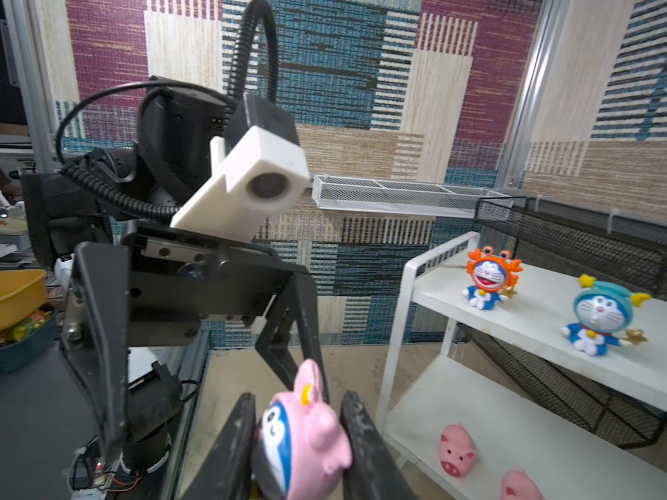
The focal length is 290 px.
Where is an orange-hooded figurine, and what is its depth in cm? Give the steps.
Position in the image: (493, 270)
Opposite edges: (488, 309), (496, 256)
Span in pixels = √((496 − 488)² + (309 − 256)²) = 54 px
Real span ≈ 4.4 cm
Depth = focal length × real span ÷ span in pixels = 290 × 4.4 ÷ 54 = 23.6 cm
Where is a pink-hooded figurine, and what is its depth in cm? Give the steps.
Position in the image: (301, 455)
Opposite edges: (251, 457), (338, 420)
Span in pixels = √((338 − 251)² + (457 − 420)²) = 95 px
Real span ≈ 2.3 cm
Depth = focal length × real span ÷ span in pixels = 290 × 2.3 ÷ 95 = 7.0 cm
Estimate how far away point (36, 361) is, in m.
0.613
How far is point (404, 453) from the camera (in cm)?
31.6
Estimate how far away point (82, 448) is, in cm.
45.4
